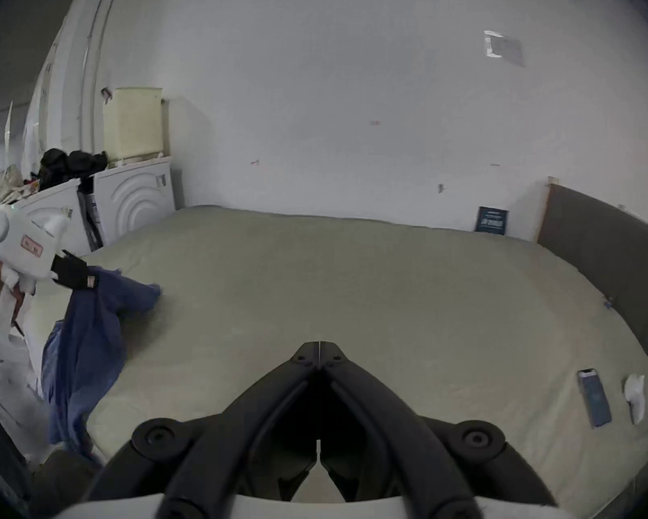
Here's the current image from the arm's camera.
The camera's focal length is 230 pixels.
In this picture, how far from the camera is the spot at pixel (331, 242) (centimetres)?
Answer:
82.2 cm
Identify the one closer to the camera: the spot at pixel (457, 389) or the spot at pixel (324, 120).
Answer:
The spot at pixel (457, 389)
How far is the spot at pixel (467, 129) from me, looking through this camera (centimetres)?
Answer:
82.1 cm
